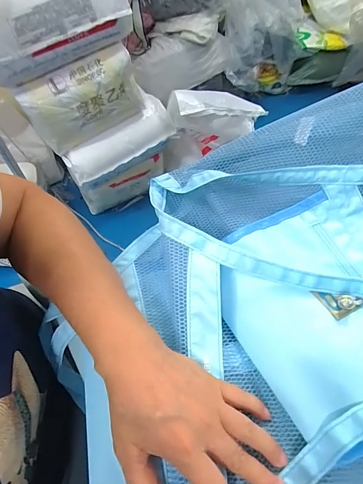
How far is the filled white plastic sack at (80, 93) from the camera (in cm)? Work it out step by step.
Opposite edges: (22, 109), (130, 55)
Real span ≈ 32.2 cm
Span in pixels = √((130 − 22)² + (109 − 55)²) = 121 px
Focal length ≈ 320 px
Distance = focal length × real span / span in pixels = 320 × 32.2 / 121 = 85.2 cm
